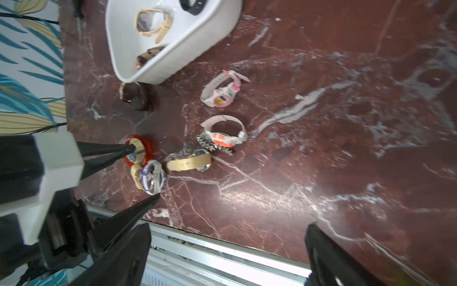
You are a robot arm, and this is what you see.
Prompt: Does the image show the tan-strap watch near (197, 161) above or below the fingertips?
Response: Above

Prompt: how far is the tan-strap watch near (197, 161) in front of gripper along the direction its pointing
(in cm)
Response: About 12.7cm

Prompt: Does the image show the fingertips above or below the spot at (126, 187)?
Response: Below

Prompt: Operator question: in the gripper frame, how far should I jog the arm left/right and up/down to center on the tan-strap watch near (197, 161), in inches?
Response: 1.5in left, then 1.5in down

